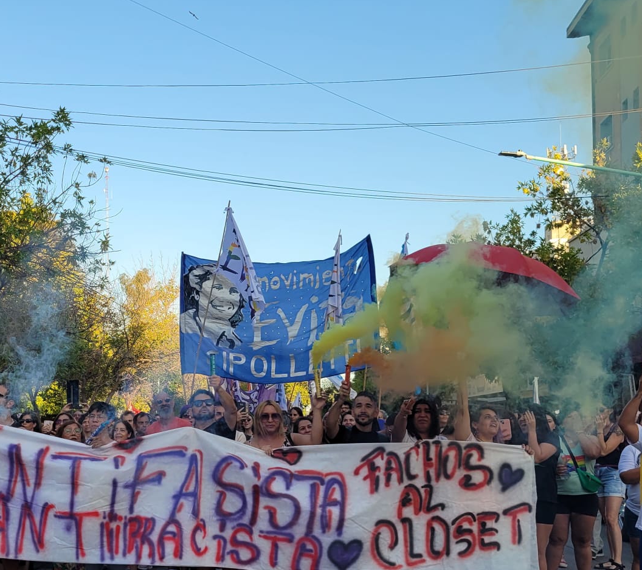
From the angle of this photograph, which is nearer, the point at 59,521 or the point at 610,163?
the point at 59,521

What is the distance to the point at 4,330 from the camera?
43.6 ft

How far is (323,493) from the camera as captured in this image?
20.9 ft

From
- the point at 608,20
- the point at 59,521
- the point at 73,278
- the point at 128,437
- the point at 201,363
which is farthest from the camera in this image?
the point at 608,20

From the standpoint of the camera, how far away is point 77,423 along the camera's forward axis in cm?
798

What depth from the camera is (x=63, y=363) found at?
19.4 meters

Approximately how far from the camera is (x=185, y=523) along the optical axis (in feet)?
20.9

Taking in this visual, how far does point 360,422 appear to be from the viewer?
664 centimetres

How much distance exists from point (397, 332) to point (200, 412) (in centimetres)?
209

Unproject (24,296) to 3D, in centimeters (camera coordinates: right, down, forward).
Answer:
(-450, 18, 1346)

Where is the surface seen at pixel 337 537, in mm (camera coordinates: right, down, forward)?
(115, 1802, 6259)

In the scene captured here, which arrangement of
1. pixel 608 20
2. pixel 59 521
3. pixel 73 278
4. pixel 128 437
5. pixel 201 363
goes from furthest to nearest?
pixel 608 20 → pixel 73 278 → pixel 201 363 → pixel 128 437 → pixel 59 521

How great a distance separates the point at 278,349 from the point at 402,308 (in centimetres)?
356

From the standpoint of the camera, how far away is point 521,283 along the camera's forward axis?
7556mm

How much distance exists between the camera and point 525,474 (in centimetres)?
619

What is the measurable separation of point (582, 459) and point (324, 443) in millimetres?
2416

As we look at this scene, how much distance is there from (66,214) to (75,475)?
284 inches

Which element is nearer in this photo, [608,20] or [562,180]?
[562,180]

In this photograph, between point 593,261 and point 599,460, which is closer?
point 599,460

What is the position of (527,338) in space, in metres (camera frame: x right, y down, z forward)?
(2.29, 0.60, 9.77)

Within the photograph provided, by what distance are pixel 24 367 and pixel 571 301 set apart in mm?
9579

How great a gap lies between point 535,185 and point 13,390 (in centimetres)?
1296

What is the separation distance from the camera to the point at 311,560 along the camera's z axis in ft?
20.4
